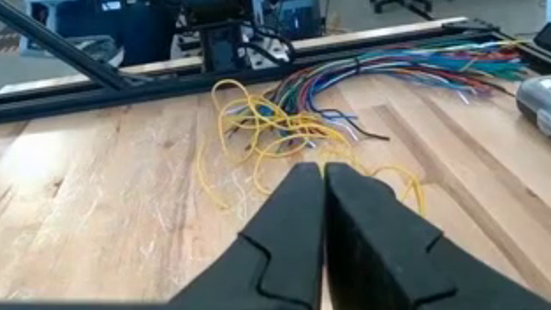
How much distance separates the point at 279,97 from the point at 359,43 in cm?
20.7

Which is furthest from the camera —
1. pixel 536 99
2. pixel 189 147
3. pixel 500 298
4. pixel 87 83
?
pixel 87 83

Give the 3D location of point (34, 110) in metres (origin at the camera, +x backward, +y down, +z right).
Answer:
(-0.734, -0.059, -0.313)

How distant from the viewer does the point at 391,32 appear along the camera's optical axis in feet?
2.690

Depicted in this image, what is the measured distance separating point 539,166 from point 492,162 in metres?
0.037

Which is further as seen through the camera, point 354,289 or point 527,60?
point 527,60

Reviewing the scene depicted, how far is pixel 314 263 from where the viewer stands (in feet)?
0.228

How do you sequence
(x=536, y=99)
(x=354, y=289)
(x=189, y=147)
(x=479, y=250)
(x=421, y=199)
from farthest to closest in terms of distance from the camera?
1. (x=189, y=147)
2. (x=536, y=99)
3. (x=421, y=199)
4. (x=479, y=250)
5. (x=354, y=289)

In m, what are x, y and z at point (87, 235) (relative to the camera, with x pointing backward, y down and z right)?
(-0.465, 0.063, -0.151)

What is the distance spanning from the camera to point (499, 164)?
483 millimetres

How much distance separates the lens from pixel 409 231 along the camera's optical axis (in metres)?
0.077

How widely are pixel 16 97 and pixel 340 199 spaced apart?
0.780 meters

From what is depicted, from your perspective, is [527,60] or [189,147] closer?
[189,147]

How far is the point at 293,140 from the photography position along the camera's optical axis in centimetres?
57.4

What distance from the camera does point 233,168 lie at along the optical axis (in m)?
0.540

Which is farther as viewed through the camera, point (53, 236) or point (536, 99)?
point (536, 99)

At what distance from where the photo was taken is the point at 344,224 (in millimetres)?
86

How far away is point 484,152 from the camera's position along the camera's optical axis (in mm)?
505

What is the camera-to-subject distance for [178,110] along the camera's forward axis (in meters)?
0.694

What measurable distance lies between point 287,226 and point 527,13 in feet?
12.952

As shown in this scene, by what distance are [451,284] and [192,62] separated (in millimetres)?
761

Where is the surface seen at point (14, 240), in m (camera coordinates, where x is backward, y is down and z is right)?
(-0.471, 0.069, -0.213)

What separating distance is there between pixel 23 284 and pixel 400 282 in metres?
0.411
